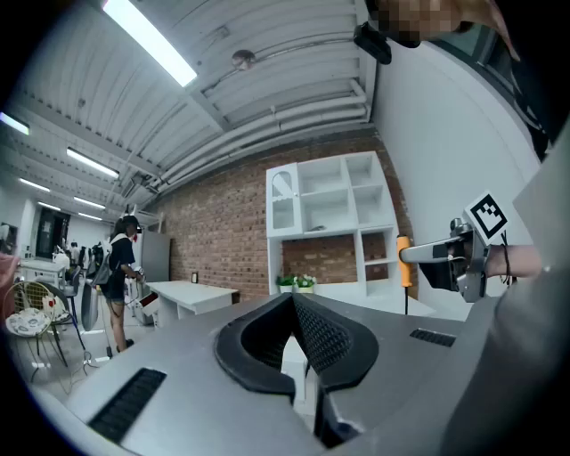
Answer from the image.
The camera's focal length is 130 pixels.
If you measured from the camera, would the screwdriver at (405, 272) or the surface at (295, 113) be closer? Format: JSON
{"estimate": "screwdriver at (405, 272)"}
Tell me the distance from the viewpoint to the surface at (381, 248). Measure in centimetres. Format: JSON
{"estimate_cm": 109.6}
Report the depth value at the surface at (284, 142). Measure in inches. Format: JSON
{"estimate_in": 65.3}
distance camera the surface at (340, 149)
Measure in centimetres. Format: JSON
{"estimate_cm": 139.9}
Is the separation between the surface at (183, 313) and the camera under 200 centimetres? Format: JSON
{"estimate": true}
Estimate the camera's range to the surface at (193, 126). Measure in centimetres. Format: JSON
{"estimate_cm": 144.9}
